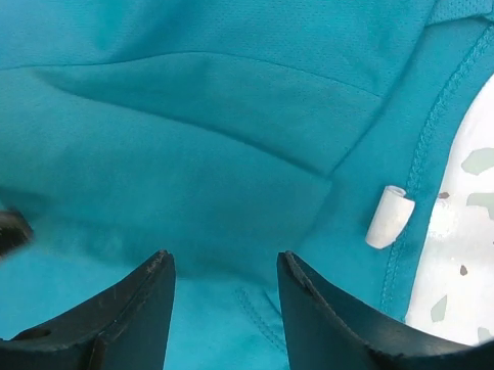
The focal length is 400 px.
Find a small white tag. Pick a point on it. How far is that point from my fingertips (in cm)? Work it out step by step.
Where the fingertips would meet: at (224, 260), depth ≈ 14.9 cm
Small white tag: at (390, 216), depth ≈ 17.0 cm
Forward = object depth - fingertip depth = 17.0 - 14.9 = 2.1 cm
Right of the fingertips ≈ 7.0 cm
Down from the fingertips ≈ -1.6 cm
Straight-line distance = √(forward² + right² + down²) = √(2.1² + 7.0² + (-1.6)²) = 7.5 cm
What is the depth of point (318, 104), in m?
0.168
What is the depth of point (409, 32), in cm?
15.1
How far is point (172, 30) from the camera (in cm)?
17.0
